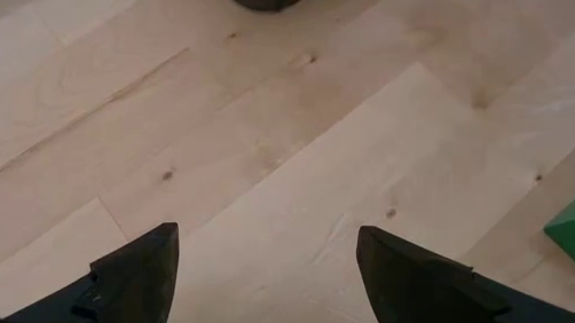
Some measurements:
The lateral move that lines the hand up with the green block located at [572, 229] is 0.154 m to the right.
